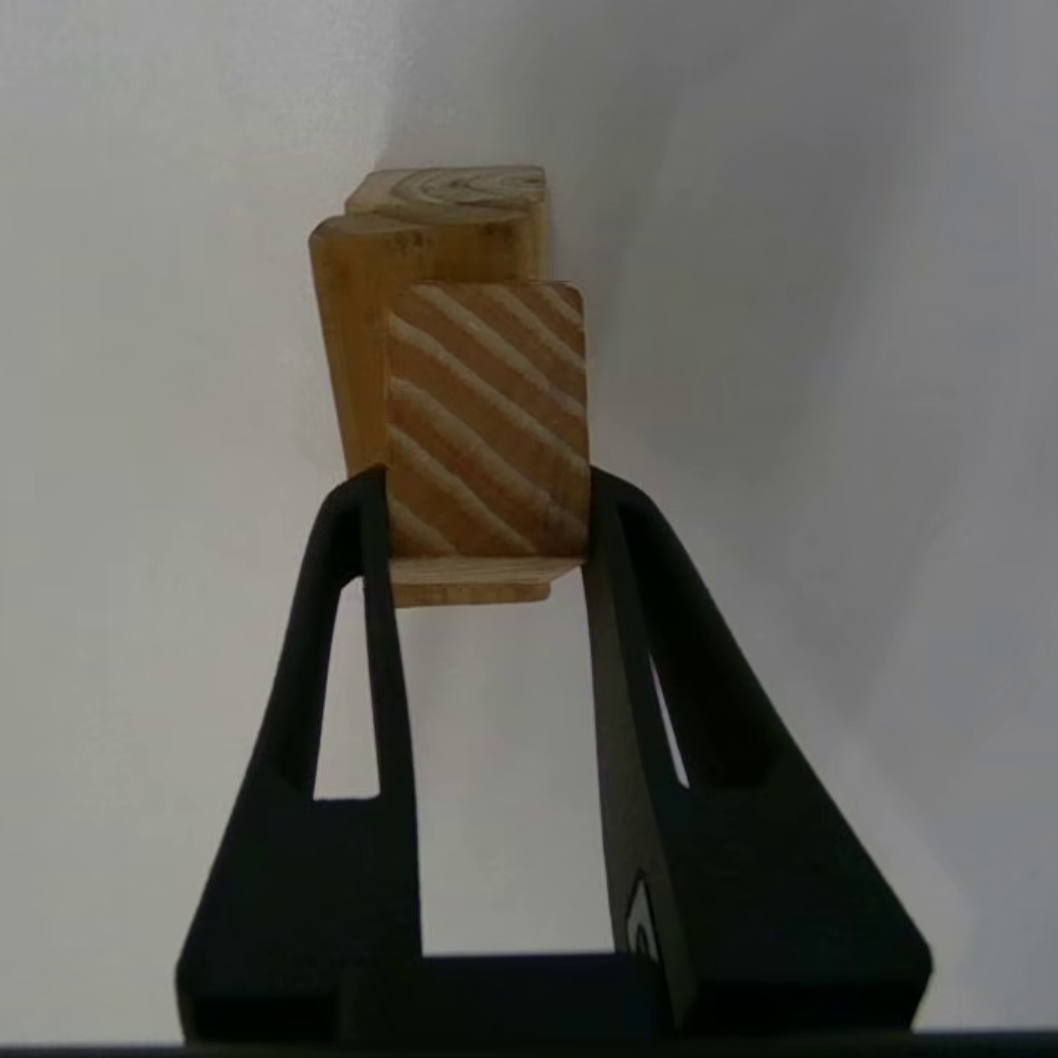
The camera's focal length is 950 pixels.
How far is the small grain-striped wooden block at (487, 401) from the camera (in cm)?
11.0
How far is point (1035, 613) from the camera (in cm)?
19.1
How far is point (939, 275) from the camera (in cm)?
15.9
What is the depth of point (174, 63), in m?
0.155
